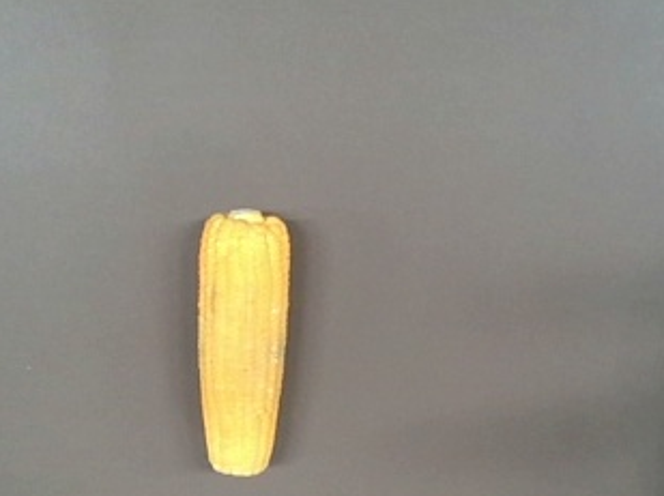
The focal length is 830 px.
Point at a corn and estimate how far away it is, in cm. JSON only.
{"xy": [243, 260], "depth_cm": 45.1}
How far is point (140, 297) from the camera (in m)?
0.50
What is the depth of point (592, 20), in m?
0.47
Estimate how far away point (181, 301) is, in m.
0.50
